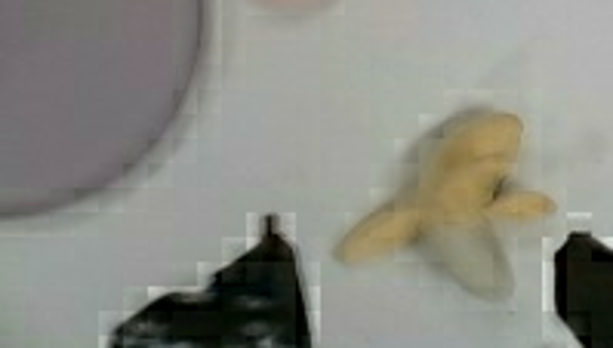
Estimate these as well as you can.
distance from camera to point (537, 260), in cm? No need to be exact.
59 centimeters
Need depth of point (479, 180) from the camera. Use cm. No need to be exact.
58 centimeters
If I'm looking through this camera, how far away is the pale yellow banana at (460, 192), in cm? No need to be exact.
58 centimeters
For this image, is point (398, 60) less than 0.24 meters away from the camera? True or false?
false
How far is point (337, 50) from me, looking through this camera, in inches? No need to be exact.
23 inches
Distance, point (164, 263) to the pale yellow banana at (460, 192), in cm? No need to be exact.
19 centimeters
